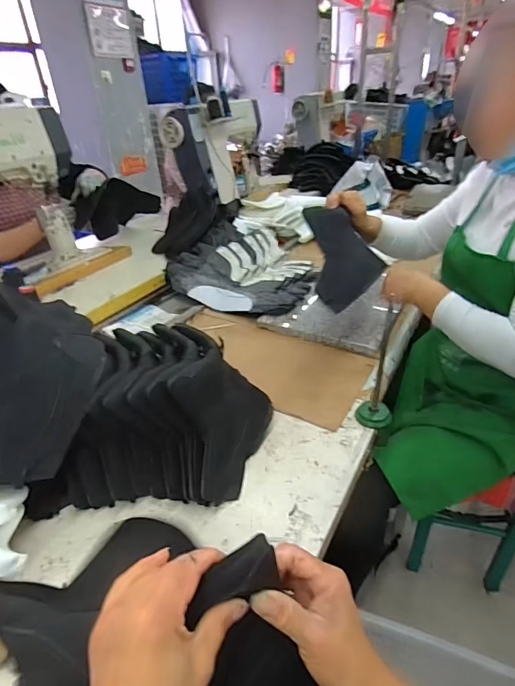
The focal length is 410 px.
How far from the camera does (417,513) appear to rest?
0.81 meters

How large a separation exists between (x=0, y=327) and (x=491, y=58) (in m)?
0.85

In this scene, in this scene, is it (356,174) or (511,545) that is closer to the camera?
(511,545)

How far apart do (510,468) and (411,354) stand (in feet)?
1.12

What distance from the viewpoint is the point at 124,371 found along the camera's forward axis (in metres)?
0.63

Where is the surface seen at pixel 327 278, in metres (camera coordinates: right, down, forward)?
(0.134, -0.122, 0.772)

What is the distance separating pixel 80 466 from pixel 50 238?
2.793 feet

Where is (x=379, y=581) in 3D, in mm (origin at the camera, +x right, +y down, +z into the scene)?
(343, 674, 1147)

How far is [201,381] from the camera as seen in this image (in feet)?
1.87

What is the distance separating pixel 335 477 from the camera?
61.5 centimetres

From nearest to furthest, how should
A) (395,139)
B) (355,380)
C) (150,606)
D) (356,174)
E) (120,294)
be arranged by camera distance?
(150,606)
(355,380)
(120,294)
(356,174)
(395,139)

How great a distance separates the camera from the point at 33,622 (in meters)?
0.28

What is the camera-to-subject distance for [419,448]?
772 millimetres

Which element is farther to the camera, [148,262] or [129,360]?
[148,262]

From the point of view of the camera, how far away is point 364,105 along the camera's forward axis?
2.27 meters

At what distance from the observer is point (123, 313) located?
3.450 ft

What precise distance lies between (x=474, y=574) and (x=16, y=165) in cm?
165.8

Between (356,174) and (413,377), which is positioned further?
(356,174)

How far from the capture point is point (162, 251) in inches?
51.23

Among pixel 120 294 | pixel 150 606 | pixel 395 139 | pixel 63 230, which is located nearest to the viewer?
pixel 150 606

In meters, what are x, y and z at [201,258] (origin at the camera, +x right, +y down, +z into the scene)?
(-0.160, -0.241, 1.164)

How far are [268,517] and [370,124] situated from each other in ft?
8.73

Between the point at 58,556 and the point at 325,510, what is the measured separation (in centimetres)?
36.3
